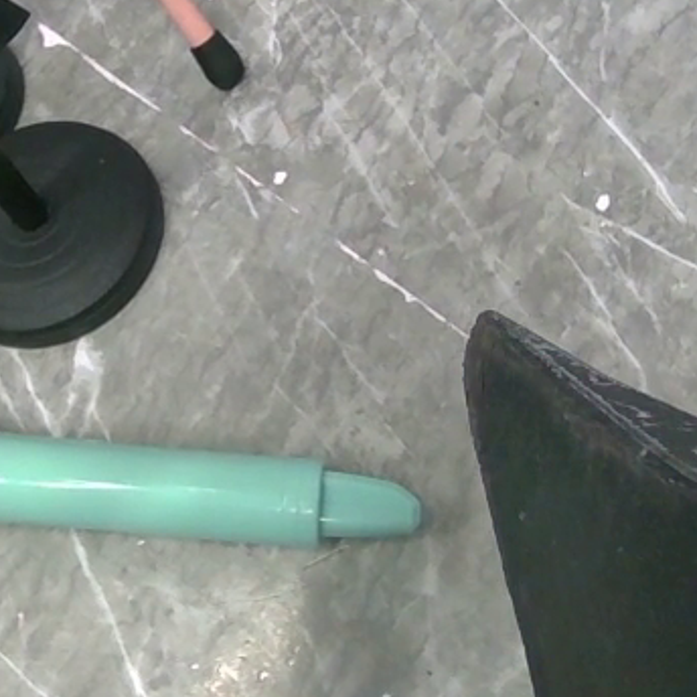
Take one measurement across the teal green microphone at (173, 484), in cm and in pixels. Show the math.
Real span ≈ 3.2 cm
Edge pixels: (171, 538), (175, 451)
Span in pixels = √((175 - 171)² + (538 - 451)²) = 87 px
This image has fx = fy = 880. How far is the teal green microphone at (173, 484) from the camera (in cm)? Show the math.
Depth = focal length × real span / span in pixels = 880 × 3.2 / 87 = 32.4 cm
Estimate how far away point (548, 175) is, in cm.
38.5
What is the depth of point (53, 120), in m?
0.454
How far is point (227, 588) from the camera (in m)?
0.334
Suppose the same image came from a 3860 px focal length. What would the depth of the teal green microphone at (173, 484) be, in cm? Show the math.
Depth = focal length × real span / span in pixels = 3860 × 3.2 / 87 = 142.0 cm
